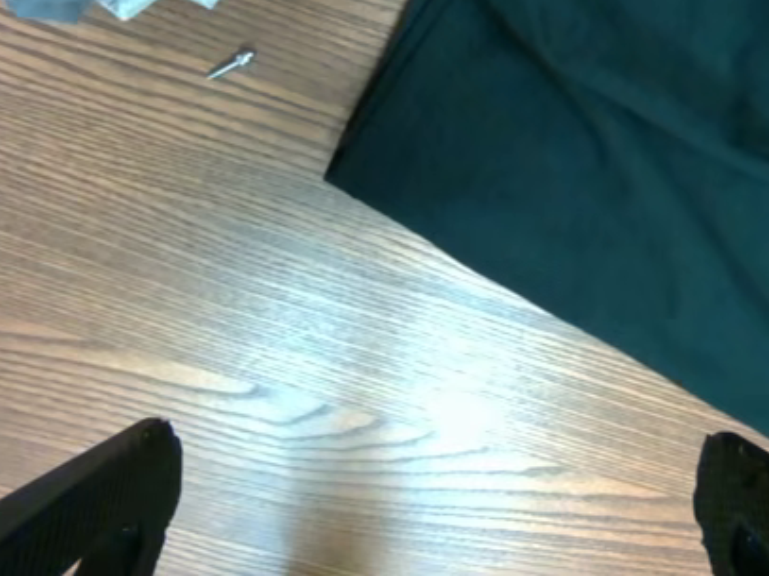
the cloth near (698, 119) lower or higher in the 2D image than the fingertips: Higher.
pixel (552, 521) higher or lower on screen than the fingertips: Lower.
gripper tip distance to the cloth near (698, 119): 0.239 m.
